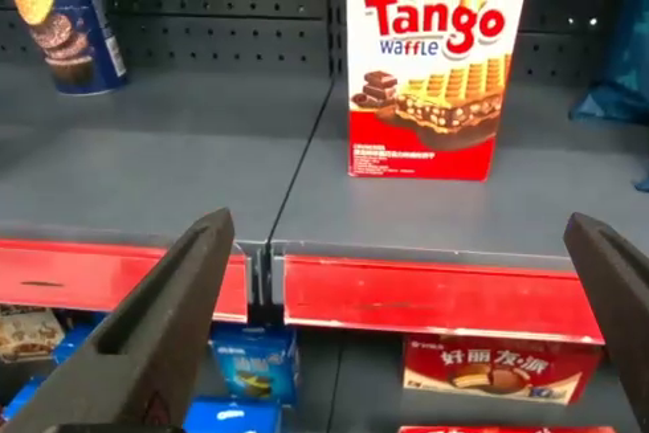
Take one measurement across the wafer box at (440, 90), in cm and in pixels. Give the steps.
True span ≈ 10.8 cm
Edges: (347, 90), (505, 90)
Span in pixels = 505 - 347 = 158 px
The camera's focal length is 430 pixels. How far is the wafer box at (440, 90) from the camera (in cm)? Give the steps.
Depth = focal length * true span / span in pixels = 430 * 10.8 / 158 = 29.4 cm
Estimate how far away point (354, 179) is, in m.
0.324
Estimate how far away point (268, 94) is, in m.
0.448
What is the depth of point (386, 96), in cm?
29.0
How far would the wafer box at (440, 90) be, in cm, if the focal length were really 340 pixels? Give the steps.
Depth = focal length * true span / span in pixels = 340 * 10.8 / 158 = 23.2 cm
